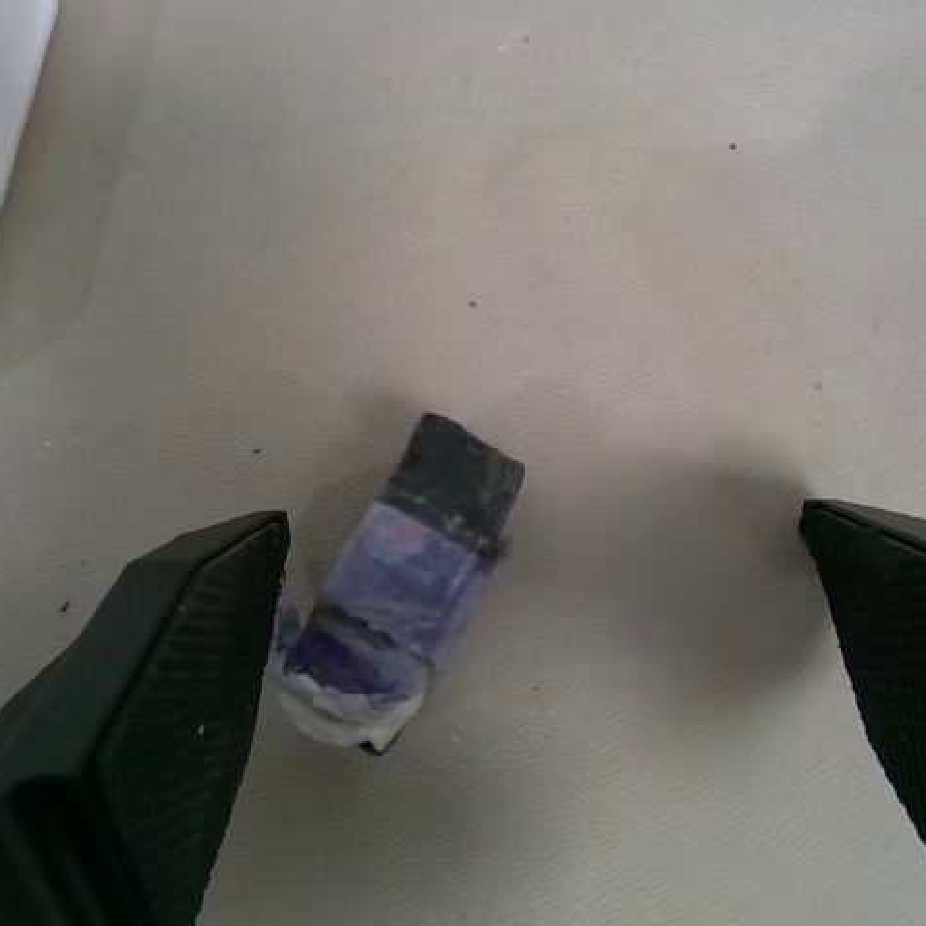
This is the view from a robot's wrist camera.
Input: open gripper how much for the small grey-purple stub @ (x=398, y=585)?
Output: 17 millimeters
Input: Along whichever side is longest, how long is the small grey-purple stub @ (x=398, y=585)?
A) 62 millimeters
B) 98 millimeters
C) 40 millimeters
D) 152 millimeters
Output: C)
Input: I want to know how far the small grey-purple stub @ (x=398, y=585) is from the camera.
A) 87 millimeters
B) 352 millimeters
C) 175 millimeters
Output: A)
